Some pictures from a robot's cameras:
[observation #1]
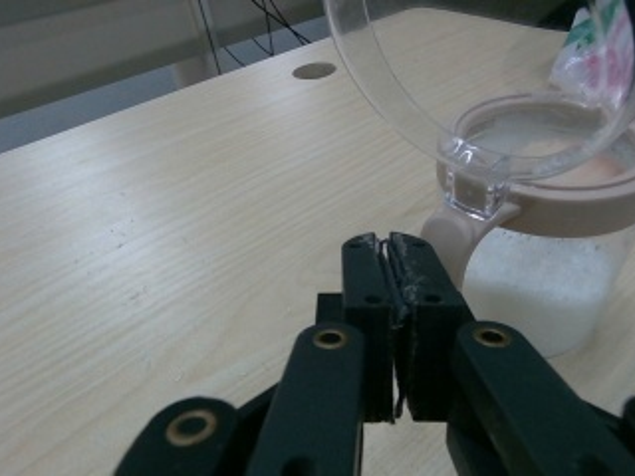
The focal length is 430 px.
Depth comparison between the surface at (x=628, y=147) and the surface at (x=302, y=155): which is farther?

The surface at (x=302, y=155)

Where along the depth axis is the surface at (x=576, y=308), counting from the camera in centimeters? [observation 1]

15.9cm

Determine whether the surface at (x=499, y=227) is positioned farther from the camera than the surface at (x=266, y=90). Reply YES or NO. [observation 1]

NO

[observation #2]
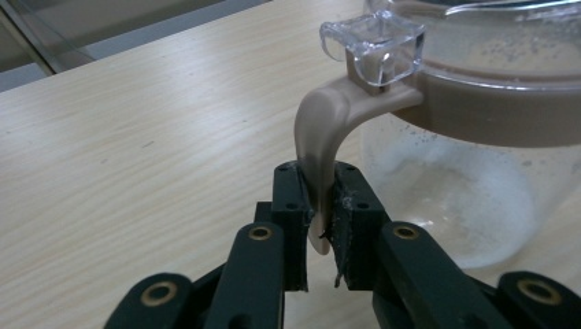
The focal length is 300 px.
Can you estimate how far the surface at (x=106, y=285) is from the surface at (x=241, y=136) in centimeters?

11.2cm

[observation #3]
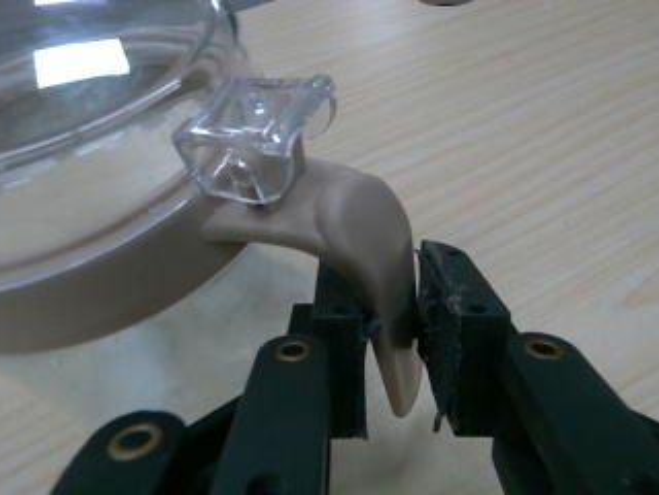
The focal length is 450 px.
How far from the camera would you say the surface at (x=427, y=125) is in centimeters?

22.0cm

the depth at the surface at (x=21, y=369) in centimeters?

15.5cm

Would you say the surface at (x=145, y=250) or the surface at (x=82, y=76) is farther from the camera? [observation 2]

The surface at (x=82, y=76)

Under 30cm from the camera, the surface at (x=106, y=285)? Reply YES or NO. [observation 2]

YES

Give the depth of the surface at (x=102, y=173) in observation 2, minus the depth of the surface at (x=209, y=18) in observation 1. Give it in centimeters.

-122.3cm

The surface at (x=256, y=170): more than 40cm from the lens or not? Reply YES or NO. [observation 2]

NO

